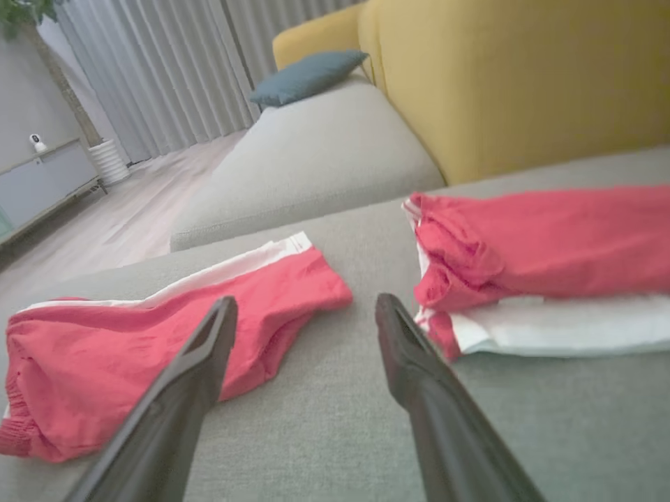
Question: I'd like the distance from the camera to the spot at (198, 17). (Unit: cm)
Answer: The spot at (198, 17) sits 319.4 centimetres from the camera.

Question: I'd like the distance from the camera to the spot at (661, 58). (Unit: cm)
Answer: The spot at (661, 58) sits 46.4 centimetres from the camera.

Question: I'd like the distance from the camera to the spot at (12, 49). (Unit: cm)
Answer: The spot at (12, 49) sits 257.7 centimetres from the camera.

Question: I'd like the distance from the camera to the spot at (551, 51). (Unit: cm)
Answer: The spot at (551, 51) sits 46.2 centimetres from the camera.

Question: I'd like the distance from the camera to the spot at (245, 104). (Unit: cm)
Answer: The spot at (245, 104) sits 358.6 centimetres from the camera.

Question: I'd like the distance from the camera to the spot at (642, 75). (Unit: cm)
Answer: The spot at (642, 75) sits 47.4 centimetres from the camera.

